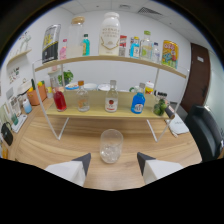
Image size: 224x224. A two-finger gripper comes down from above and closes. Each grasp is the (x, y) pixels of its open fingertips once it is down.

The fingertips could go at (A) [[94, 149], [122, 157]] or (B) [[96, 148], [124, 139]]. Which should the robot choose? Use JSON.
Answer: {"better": "B", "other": "slips"}

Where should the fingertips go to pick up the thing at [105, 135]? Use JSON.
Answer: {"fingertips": [[97, 140], [125, 144]]}

